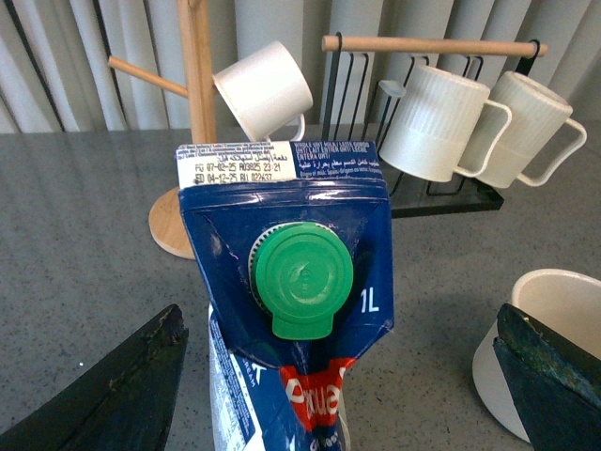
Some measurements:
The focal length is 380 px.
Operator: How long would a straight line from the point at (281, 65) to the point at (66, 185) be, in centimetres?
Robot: About 30.0 centimetres.
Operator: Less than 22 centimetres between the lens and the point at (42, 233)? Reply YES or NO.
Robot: NO.
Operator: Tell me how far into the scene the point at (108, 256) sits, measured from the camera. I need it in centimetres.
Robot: About 35.6 centimetres.
